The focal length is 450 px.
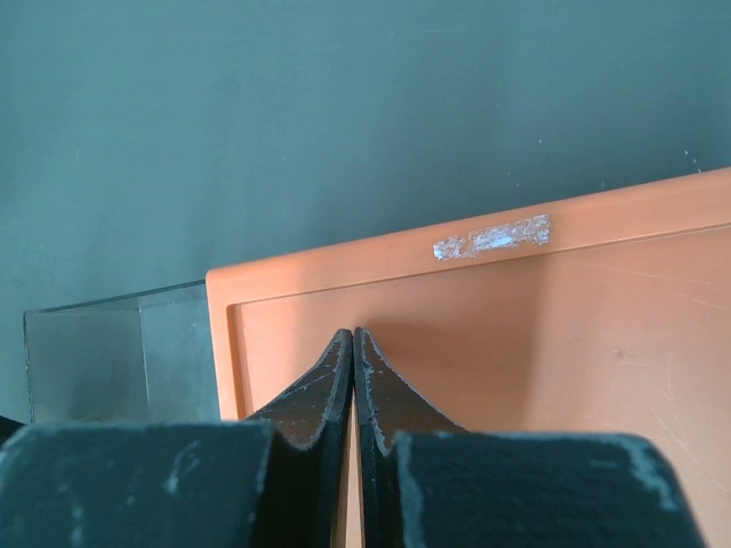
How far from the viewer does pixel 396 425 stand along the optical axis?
0.249 ft

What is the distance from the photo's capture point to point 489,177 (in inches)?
11.01

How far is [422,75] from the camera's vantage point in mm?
295

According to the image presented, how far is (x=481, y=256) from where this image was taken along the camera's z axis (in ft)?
0.442

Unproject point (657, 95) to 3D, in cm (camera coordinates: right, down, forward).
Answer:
(16.5, -10.4, 25.1)

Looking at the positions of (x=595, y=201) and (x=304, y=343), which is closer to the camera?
(x=595, y=201)

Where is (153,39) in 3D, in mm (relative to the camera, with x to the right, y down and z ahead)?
(-177, -200, 370)

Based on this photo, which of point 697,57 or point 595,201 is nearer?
point 595,201

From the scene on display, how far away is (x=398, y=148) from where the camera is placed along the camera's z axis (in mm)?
299

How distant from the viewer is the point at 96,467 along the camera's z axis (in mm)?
31

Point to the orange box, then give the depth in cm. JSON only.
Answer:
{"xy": [537, 343], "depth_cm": 13.3}

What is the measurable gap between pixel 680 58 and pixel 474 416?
9.57 inches

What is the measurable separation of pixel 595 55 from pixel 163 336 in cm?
36.1

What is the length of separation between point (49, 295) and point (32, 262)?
3.9 cm

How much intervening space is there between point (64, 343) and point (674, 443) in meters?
0.446

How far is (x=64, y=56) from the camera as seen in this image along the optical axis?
404 millimetres

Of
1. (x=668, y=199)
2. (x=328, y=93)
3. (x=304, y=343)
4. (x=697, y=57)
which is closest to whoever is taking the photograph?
(x=668, y=199)

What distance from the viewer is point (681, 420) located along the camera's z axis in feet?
0.394
